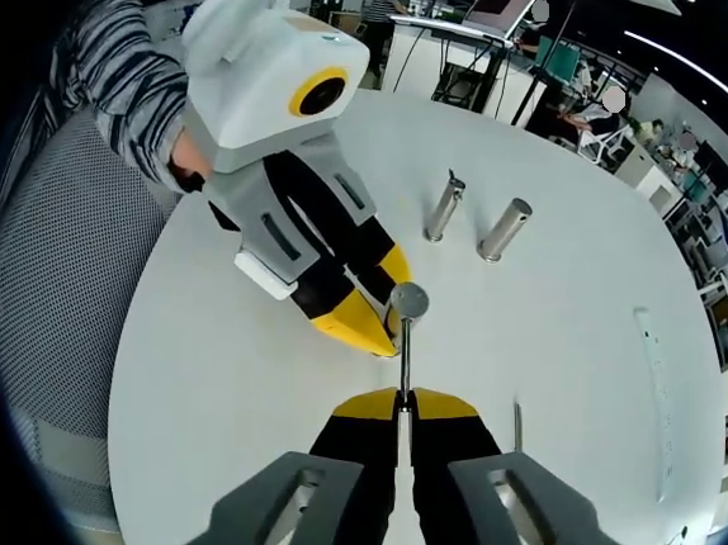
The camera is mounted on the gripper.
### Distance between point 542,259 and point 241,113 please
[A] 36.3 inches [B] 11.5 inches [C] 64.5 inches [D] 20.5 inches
[B]

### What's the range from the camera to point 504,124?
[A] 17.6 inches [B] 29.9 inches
[A]

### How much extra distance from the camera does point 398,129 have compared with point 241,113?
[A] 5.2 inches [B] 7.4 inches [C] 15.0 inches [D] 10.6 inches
[D]

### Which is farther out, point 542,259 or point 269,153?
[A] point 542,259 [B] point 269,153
[A]

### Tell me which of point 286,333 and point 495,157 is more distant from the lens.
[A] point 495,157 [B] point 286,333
[A]

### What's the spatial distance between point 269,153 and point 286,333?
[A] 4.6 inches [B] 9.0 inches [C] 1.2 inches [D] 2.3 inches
[A]

